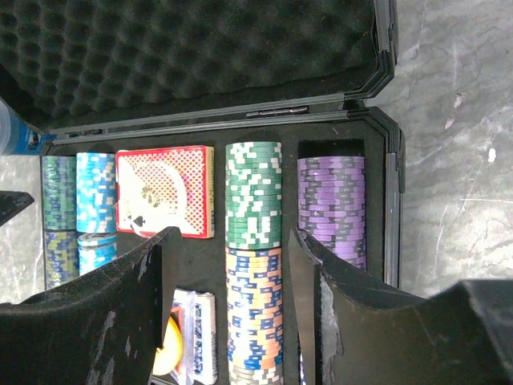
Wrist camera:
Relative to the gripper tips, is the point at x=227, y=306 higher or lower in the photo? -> Lower.
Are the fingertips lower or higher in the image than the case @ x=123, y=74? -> Lower.
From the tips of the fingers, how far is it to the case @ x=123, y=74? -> 0.186 metres.
